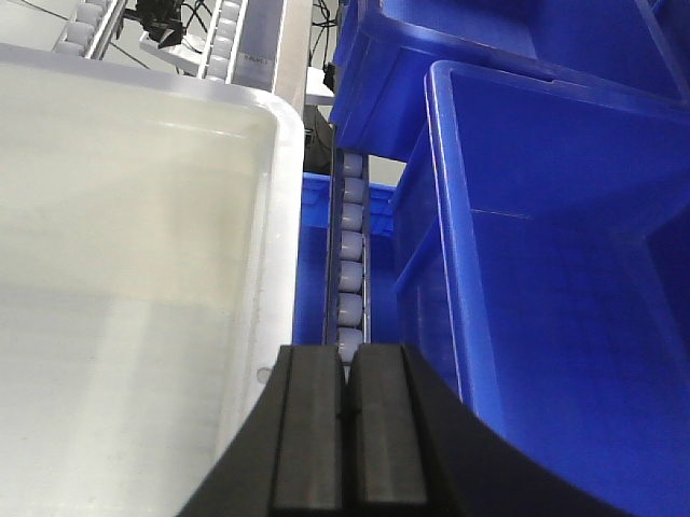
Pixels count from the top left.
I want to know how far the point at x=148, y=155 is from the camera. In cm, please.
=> Around 30.2 cm.
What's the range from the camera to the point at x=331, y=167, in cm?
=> Somewhere near 59.7 cm.
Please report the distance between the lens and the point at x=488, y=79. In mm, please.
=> Roughly 469 mm.
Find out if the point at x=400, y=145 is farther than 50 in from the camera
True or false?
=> False.
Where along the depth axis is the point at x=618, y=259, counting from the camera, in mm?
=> Maybe 615 mm.
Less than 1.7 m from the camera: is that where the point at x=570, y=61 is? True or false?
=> True.
